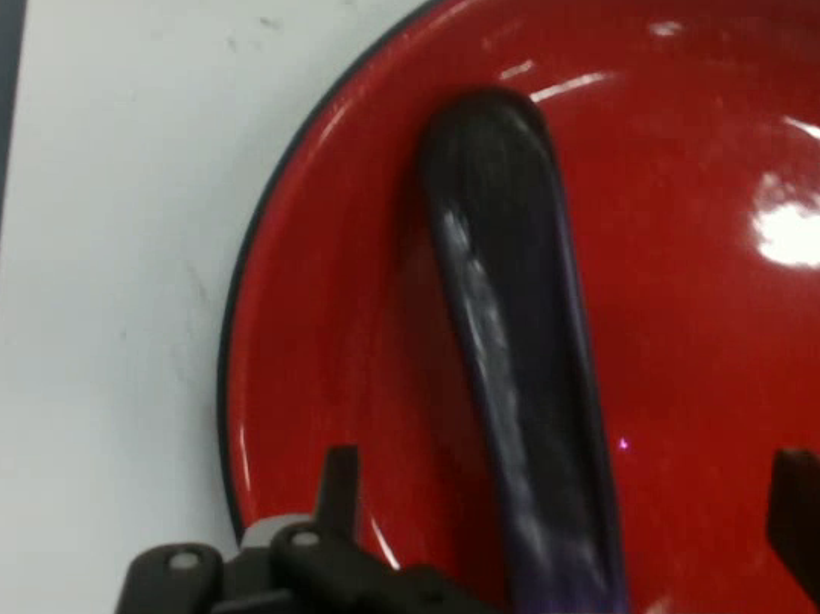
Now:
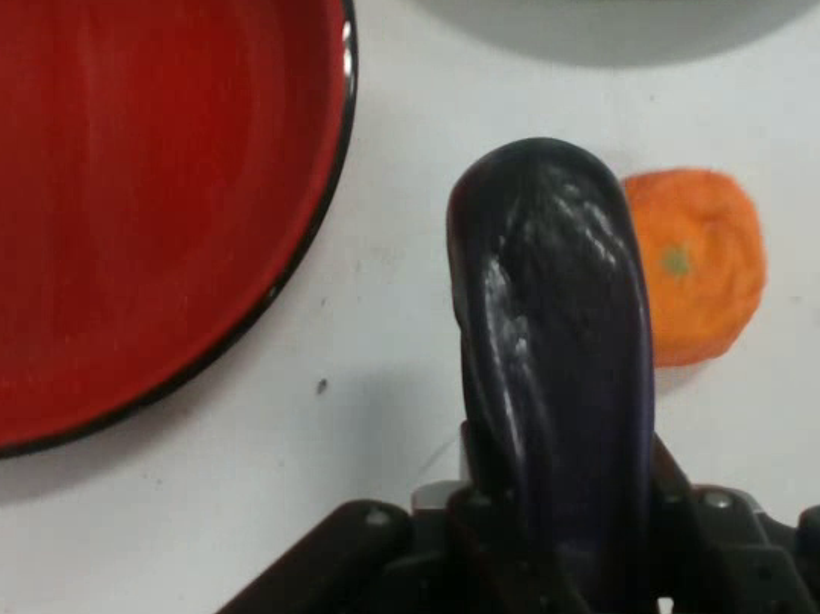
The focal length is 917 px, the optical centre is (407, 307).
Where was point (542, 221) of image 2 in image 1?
moved
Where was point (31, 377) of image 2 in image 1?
out of view
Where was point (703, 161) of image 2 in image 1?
out of view
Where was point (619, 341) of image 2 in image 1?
moved
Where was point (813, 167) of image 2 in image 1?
out of view
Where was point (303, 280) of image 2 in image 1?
out of view
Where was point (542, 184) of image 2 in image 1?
moved
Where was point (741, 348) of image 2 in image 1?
out of view
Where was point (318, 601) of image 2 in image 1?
on the gripper
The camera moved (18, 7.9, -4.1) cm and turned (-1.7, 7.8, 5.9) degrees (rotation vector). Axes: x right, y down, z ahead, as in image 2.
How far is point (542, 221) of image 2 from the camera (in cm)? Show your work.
Match in image 1: it moved, so can't triangulate
Depth ≈ 15.4 cm
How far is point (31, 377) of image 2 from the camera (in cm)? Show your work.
Match in image 1: out of view, so can't triangulate
Depth ≈ 28.9 cm
